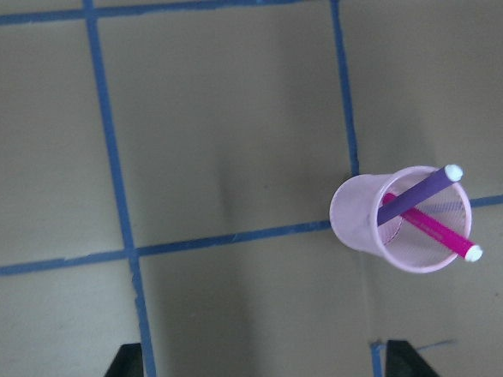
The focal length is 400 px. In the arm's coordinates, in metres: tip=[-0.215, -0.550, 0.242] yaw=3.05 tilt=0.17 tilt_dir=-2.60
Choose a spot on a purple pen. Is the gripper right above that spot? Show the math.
Purple pen: pixel (448, 175)
Where the gripper would land: (211, 261)
Error right in the picture ≈ 0.179 m
Error up in the picture ≈ 0.078 m
Picture right, in the arm's axes = (cos(yaw), sin(yaw)) = (cos(3.05), sin(3.05)) = (-0.996, 0.091)
Picture up, in the arm's axes = (-sin(yaw), cos(yaw)) = (-0.091, -0.996)
Move = error right × picture right + error up × picture up = 0.179 × (-0.996, 0.091) + 0.078 × (-0.091, -0.996) = (-0.185, -0.061) m
Goal = tip + move = (-0.215, -0.550) + (-0.185, -0.061) = (-0.400, -0.611) m
Distance to move = √((-0.185)² + (-0.061)²) = 0.195 m
Lined up (within 0.02 m)? 0.195 ≥ 0.02, so no
